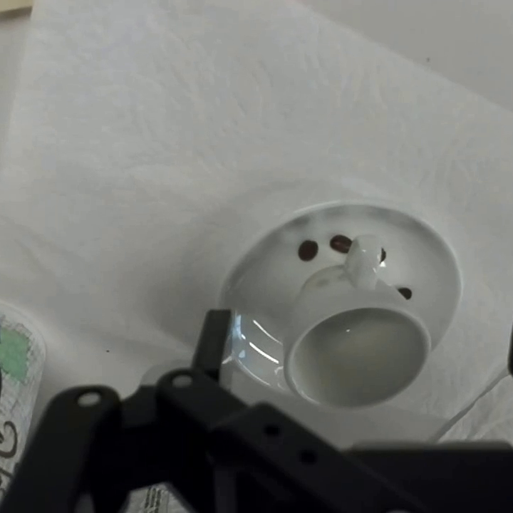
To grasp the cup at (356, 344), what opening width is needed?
6 cm

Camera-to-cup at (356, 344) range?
23 cm

